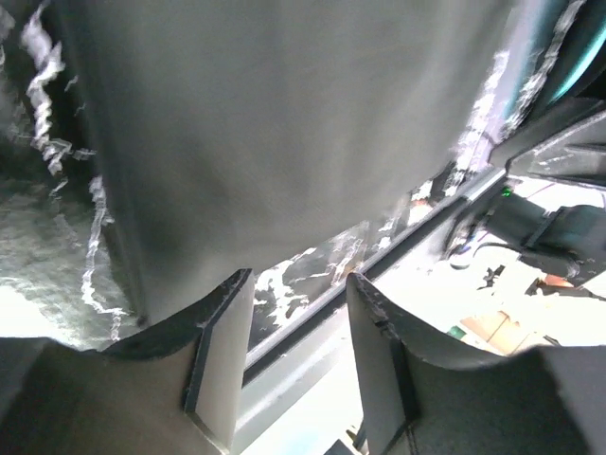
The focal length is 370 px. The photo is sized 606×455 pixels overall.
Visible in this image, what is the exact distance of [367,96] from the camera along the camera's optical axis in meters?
0.184

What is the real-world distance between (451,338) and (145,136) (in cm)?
10.4

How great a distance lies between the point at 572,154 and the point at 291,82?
0.198 meters

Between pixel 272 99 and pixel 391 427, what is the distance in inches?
4.61

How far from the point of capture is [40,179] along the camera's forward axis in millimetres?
101

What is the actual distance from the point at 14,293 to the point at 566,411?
0.460 ft

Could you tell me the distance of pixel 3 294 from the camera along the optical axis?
0.112 meters

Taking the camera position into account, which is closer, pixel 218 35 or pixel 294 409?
pixel 218 35

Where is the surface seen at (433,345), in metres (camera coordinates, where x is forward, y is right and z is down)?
(0.076, 0.027, 0.024)

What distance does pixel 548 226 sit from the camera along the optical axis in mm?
437

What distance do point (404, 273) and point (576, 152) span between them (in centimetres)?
20.9

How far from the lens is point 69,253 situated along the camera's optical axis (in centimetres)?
12.0

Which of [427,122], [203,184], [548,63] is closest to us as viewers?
[203,184]

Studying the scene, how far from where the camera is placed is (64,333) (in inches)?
5.35

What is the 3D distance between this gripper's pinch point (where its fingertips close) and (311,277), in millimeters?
107

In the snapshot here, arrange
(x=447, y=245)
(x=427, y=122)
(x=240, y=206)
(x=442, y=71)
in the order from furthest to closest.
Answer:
(x=447, y=245)
(x=427, y=122)
(x=442, y=71)
(x=240, y=206)

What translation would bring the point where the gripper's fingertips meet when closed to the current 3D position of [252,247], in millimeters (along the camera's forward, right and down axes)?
(39, -25, -11)

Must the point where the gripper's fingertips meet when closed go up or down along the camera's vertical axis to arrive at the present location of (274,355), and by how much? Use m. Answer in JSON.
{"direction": "down", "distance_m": 0.078}

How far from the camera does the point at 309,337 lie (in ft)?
1.026

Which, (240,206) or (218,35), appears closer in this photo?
(218,35)

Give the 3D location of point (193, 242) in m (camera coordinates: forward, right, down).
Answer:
(0.157, -0.047, 0.005)

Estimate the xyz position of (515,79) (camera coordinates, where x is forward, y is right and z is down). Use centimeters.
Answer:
(32.0, 18.5, -13.3)

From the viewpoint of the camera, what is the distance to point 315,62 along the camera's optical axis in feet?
0.484

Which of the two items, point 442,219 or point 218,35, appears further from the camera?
point 442,219

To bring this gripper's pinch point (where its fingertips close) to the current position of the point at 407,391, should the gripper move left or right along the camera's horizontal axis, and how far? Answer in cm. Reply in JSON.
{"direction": "right", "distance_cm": 2.1}

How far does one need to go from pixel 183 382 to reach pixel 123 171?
0.078m

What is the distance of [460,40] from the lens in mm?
217
